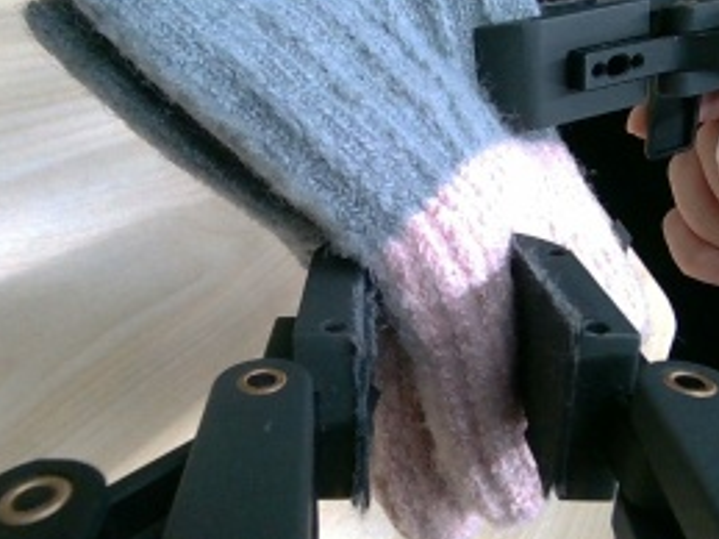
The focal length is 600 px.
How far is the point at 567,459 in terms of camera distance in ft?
0.252

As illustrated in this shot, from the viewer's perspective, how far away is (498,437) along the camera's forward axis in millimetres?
93

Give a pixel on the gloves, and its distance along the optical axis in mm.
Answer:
(326, 68), 92 mm

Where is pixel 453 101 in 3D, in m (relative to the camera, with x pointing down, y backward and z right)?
(-0.029, -0.102, 0.016)

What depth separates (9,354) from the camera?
18.2 cm

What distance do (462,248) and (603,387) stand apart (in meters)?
0.030

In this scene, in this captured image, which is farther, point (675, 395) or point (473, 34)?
point (473, 34)

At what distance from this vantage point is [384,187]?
0.089 meters

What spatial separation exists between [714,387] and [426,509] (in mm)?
50

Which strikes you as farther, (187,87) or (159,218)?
(159,218)

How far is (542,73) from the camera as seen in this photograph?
12.7 cm

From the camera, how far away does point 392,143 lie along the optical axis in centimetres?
9.2

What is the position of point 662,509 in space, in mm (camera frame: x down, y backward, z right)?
(27, -66, 34)

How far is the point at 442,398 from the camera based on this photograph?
91mm

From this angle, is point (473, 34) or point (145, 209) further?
point (145, 209)

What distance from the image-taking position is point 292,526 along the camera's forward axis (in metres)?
0.051

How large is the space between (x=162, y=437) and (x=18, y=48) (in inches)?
5.98

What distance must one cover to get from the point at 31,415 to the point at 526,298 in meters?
0.154
